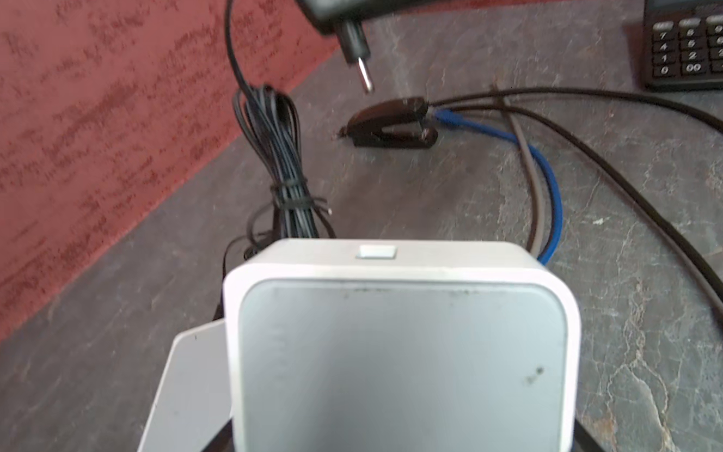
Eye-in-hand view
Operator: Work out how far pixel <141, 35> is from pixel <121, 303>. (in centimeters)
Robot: ~32 cm.
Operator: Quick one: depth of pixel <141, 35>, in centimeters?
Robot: ~50 cm.
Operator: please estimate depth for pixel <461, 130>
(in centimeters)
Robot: ~39 cm.
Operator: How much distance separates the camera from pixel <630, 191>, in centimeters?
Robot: ~25 cm.
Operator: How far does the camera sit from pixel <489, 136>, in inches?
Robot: ~15 in.
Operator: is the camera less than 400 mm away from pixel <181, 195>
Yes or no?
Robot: No.
